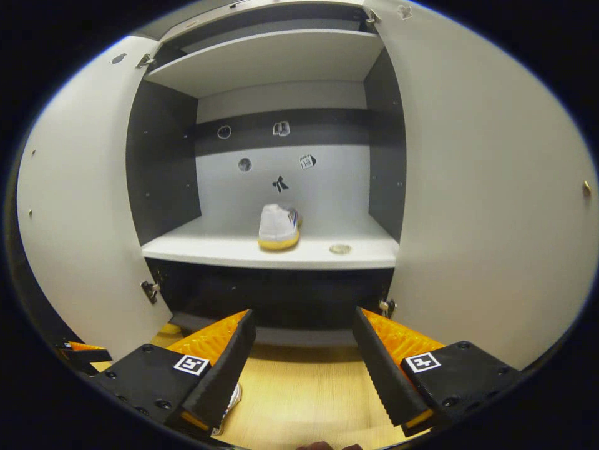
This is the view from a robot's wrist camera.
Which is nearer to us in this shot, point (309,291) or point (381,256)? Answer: Point (381,256).
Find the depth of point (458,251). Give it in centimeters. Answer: ~13.4 centimetres.
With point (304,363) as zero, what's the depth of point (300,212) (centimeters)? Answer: ~19.0 centimetres.
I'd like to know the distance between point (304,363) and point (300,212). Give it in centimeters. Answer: ~43.0 centimetres.
